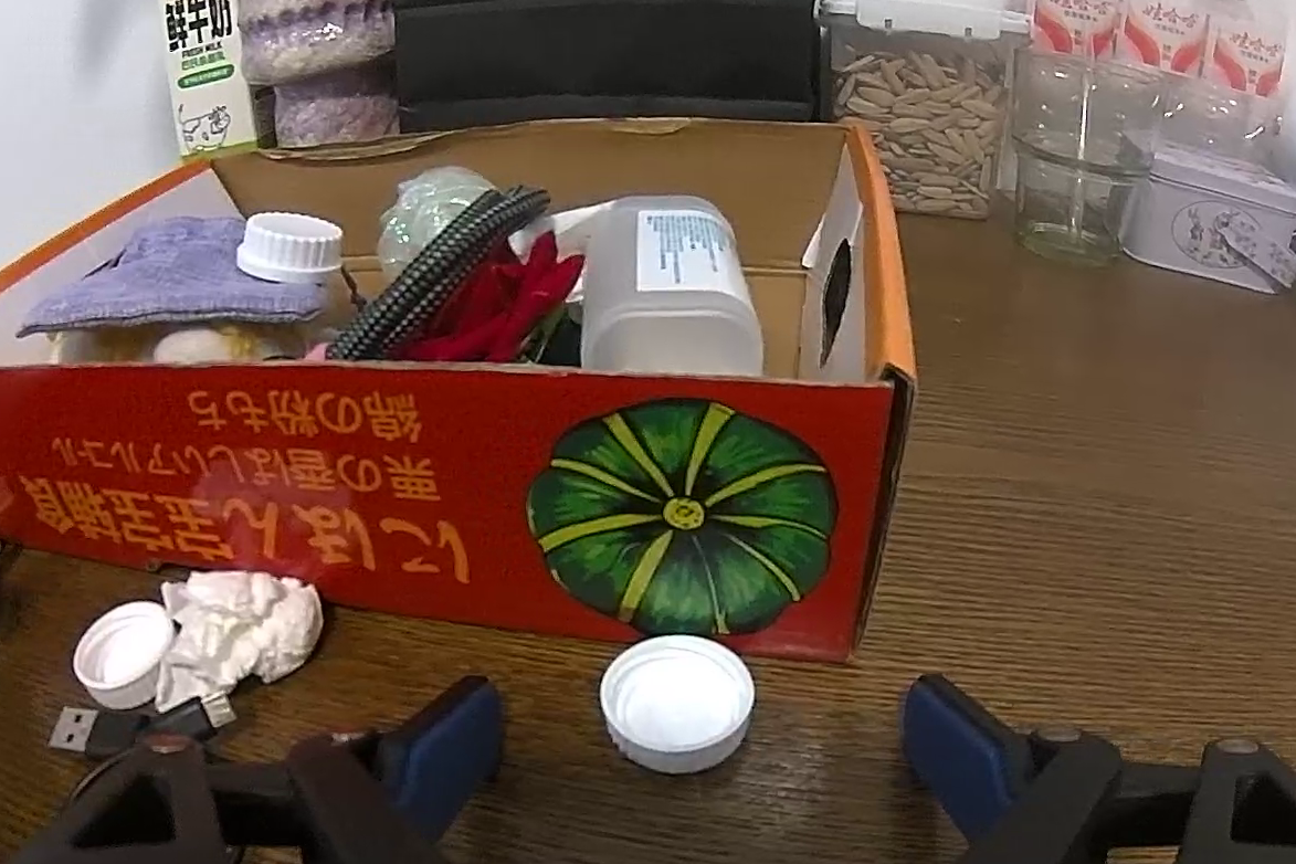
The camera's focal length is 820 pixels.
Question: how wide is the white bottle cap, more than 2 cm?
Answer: yes

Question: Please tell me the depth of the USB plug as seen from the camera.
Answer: roughly 14.7 cm

